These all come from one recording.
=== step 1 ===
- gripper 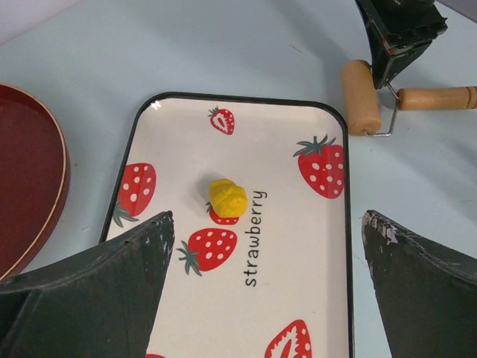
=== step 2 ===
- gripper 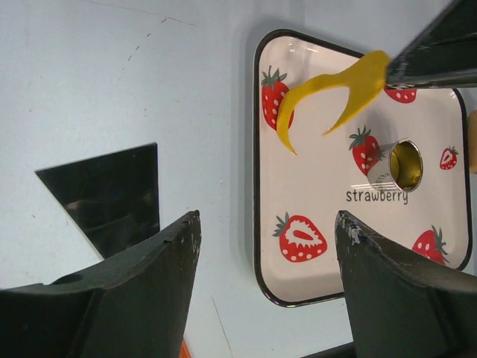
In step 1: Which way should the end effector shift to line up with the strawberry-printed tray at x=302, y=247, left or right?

Right.

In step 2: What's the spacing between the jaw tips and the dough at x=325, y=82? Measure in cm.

17.9cm.

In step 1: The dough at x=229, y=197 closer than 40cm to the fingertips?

Yes.

